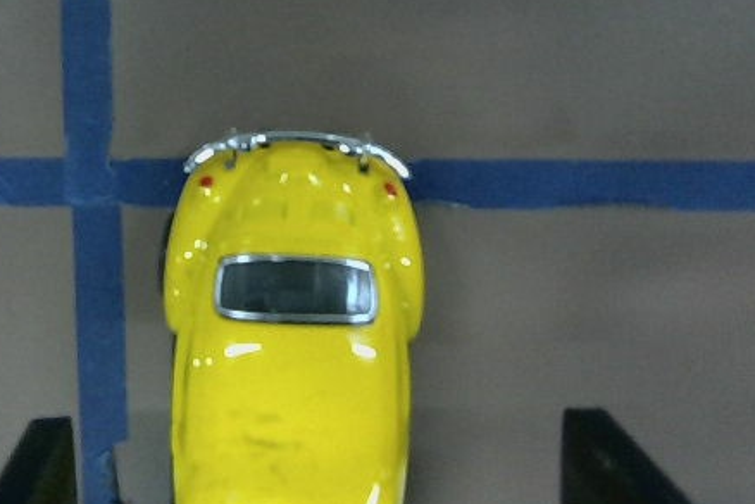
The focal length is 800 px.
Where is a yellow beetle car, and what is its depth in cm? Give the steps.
Location: (293, 283)
Edge pixels: (176, 343), (407, 343)
Size in the image = 407 − 176 = 231 px
True size ≈ 3.9 cm
Depth = focal length × true size / size in the image = 800 × 3.9 / 231 = 13.5 cm
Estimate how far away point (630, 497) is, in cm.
10.9
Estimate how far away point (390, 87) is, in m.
0.158
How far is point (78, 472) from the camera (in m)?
0.170
